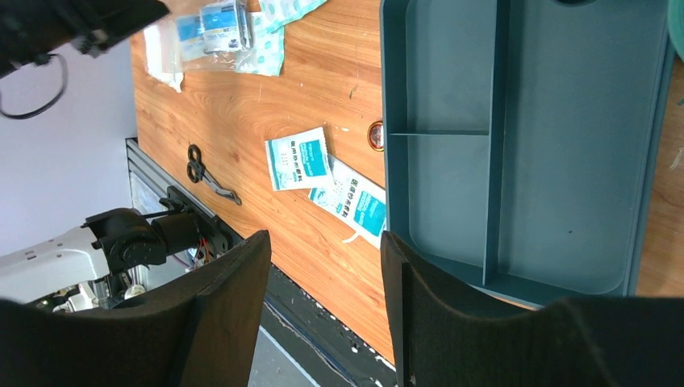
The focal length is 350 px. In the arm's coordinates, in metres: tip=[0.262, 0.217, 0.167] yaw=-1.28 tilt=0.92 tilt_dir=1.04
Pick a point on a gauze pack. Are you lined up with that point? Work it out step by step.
Gauze pack: pixel (298, 151)
Where the gripper would land if lowered straight down: (463, 182)
Gap right in the image ≈ -0.177 m
Gap up in the image ≈ 0.008 m
Image right, in the arm's axes = (cos(yaw), sin(yaw)) = (cos(-1.28), sin(-1.28)) = (0.287, -0.958)
Image up, in the arm's axes = (-sin(yaw), cos(yaw)) = (0.958, 0.287)
Move = gap right × image right + gap up × image up = -0.177 × (0.287, -0.958) + 0.008 × (0.958, 0.287) = (-0.043, 0.172) m
Target = tip + move = (0.262, 0.217) + (-0.043, 0.172) = (0.219, 0.389) m
Distance to move = √((-0.043)² + 0.172²) = 0.177 m
Lined up (within 0.02 m)? 0.177 ≥ 0.02, so no
